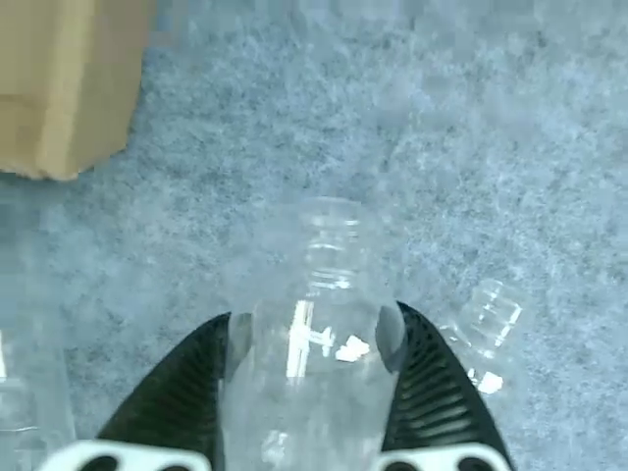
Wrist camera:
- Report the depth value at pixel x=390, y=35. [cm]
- It's 12.9 cm away.
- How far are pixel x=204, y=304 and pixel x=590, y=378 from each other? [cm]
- Close to 15.0 cm.
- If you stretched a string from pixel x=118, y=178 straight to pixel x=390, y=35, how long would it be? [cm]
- I'd say 9.5 cm.
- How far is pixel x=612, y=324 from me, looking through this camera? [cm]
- Approximately 16.4 cm.
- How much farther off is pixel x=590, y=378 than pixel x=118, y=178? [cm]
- Looks like 3.0 cm.
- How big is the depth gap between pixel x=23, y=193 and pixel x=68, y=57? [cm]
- It's 5.2 cm farther away.
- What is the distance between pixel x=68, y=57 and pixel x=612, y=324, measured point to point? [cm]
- They're about 18.9 cm apart.
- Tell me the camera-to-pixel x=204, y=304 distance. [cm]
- Somewhere near 15.8 cm.
